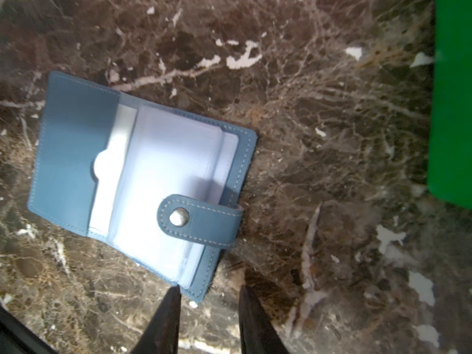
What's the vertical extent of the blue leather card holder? It stands 2.9 cm high.
